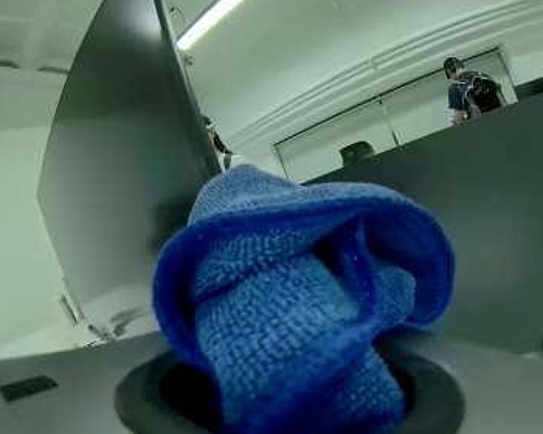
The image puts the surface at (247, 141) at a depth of 12.5 ft.
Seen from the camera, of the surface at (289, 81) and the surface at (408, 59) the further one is the surface at (289, 81).
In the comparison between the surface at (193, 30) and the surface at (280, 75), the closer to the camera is the surface at (193, 30).
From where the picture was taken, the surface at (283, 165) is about 12.6 ft away.
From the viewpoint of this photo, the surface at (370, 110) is 9.4 ft away.
